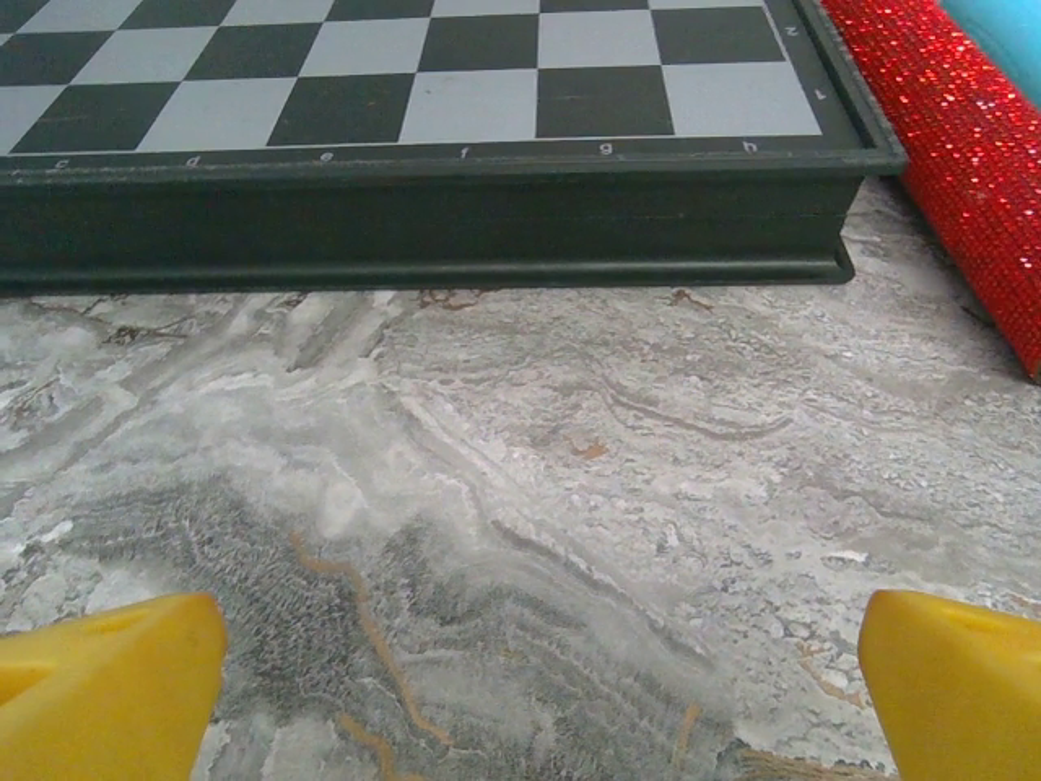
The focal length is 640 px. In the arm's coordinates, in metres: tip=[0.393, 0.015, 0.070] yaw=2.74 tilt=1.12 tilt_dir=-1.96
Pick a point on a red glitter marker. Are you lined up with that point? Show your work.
Red glitter marker: at (976, 179)
Spot straight below the gripper: (544, 712)
Gap right in the picture ≈ 0.126 m
Gap up in the picture ≈ 0.132 m
Picture right, in the arm's axes = (cos(yaw), sin(yaw)) = (cos(2.74), sin(2.74)) = (-0.920, 0.391)
Picture up, in the arm's axes = (-sin(yaw), cos(yaw)) = (-0.391, -0.920)
Move = gap right × picture right + gap up × picture up = 0.126 × (-0.920, 0.391) + 0.132 × (-0.391, -0.920) = (-0.168, -0.072) m
New position = tip + move = (0.393, 0.015) + (-0.168, -0.072) = (0.225, -0.057) m
Distance to move = √((-0.168)² + (-0.072)²) = 0.183 m
Lined up (within 0.02 m)? 0.183 ≥ 0.02, so no
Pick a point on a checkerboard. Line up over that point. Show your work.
Checkerboard: at (438, 98)
Spot straight below the gripper: (544, 712)
Gap right in the picture ≈ -0.031 m
Gap up in the picture ≈ 0.165 m
Picture right, in the arm's axes = (cos(yaw), sin(yaw)) = (cos(2.74), sin(2.74)) = (-0.920, 0.391)
Picture up, in the arm's axes = (-sin(yaw), cos(yaw)) = (-0.391, -0.920)
Move = gap right × picture right + gap up × picture up = -0.031 × (-0.920, 0.391) + 0.165 × (-0.391, -0.920) = (-0.036, -0.164) m
New position = tip + move = (0.393, 0.015) + (-0.036, -0.164) = (0.357, -0.149) m
Distance to move = √((-0.036)² + (-0.164)²) = 0.168 m
Already lined up (within 0.02 m)? 0.168 ≥ 0.02, so no
